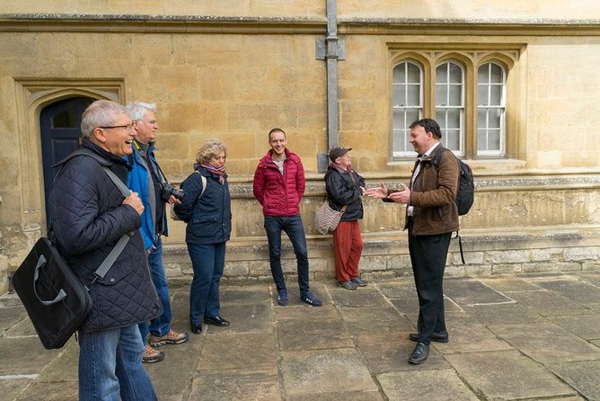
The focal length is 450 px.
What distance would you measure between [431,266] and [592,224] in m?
4.55

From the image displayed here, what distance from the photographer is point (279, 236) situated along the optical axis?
5.36 m

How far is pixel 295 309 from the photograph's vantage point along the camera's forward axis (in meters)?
5.14

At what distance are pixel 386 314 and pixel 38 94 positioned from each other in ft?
17.4

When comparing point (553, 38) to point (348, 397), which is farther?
point (553, 38)

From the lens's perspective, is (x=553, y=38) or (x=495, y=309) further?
(x=553, y=38)

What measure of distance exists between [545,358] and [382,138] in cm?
365

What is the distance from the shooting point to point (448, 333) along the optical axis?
14.4 feet

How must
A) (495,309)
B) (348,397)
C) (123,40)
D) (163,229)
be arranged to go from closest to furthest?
(348,397) → (163,229) → (495,309) → (123,40)

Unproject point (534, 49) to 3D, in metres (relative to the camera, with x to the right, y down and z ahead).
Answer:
(3.48, -2.24, 6.65)

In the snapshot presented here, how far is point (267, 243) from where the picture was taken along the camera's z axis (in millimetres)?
6320

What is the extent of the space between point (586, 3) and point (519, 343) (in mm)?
5320

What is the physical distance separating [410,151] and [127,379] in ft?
17.8

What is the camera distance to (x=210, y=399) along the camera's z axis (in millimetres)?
3205

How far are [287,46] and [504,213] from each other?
13.2 feet

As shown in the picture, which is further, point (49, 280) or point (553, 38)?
point (553, 38)

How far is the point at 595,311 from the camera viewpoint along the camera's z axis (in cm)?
495

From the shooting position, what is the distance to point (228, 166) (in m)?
6.29

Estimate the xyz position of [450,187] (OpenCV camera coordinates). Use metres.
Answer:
(1.22, -0.11, 3.65)

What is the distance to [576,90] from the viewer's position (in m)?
6.71

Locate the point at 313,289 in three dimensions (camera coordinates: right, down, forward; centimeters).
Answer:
(17, 118, 594)

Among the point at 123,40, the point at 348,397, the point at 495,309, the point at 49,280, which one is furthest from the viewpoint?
the point at 123,40

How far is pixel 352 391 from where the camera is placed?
3271mm
